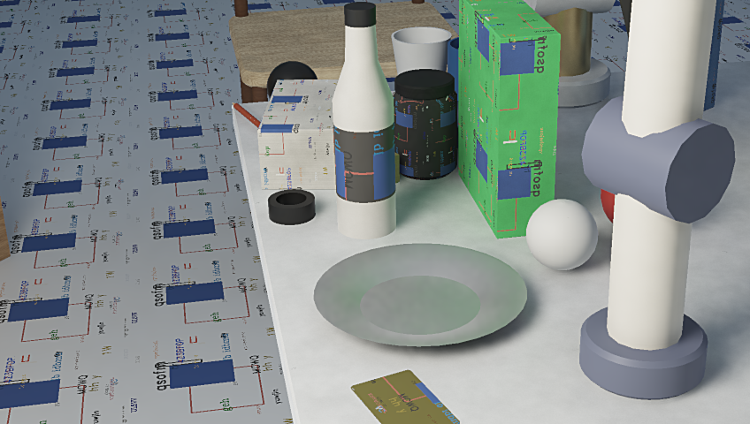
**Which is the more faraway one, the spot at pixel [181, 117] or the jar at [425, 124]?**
spot at pixel [181, 117]

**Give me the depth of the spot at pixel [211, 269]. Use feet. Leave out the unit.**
8.1

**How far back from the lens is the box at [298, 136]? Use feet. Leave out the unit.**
4.2

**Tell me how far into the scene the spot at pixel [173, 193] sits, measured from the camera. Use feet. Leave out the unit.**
9.3

